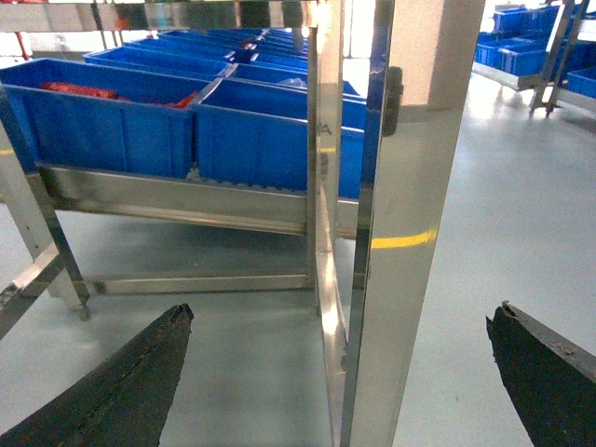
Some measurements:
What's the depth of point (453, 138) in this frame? 7.0 in
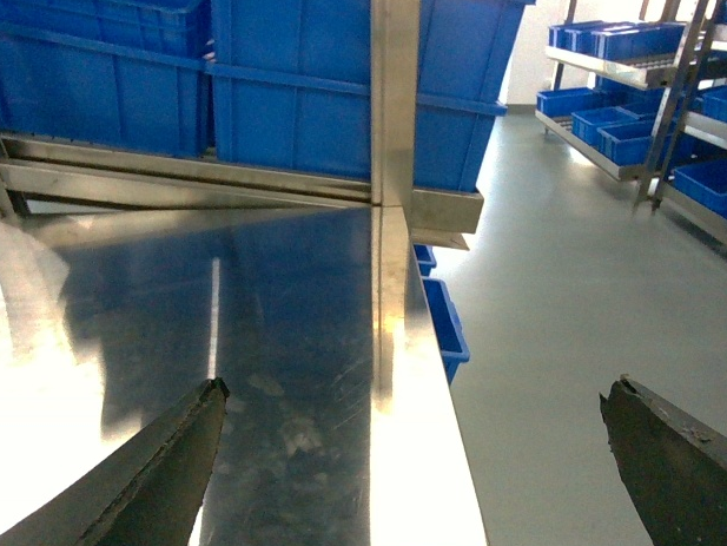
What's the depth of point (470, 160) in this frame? 32.0 in
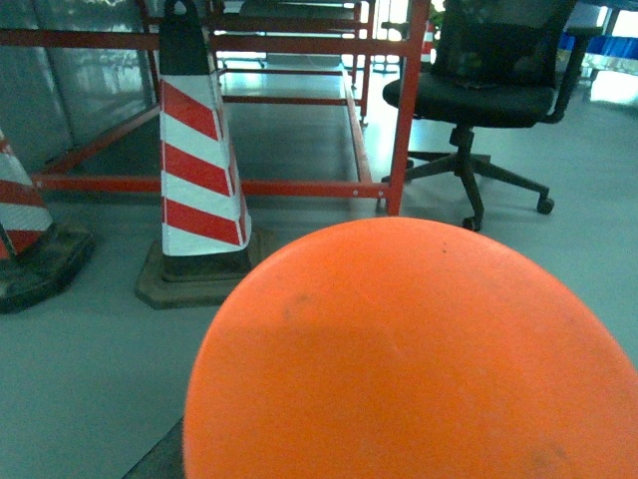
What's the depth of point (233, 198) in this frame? 38.5 in
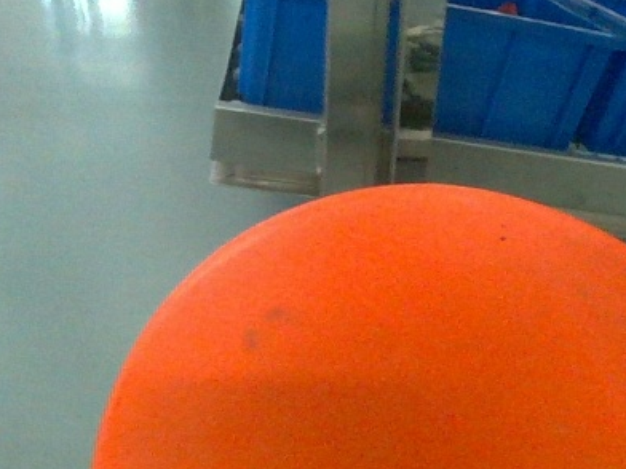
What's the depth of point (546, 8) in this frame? 39.4 in
